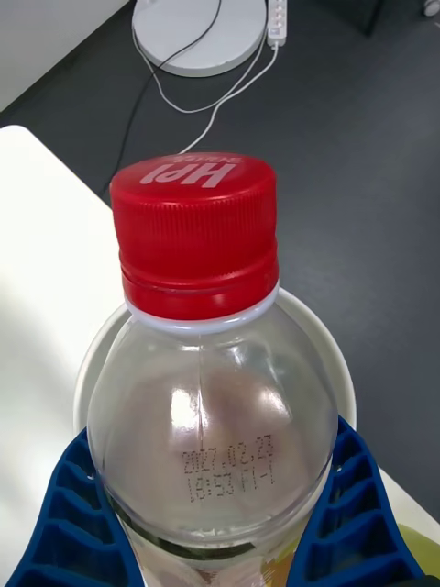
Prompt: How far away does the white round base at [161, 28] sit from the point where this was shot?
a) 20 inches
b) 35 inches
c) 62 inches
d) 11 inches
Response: c

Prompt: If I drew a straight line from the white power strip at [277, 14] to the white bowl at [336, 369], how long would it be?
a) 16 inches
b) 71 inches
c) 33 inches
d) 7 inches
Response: b

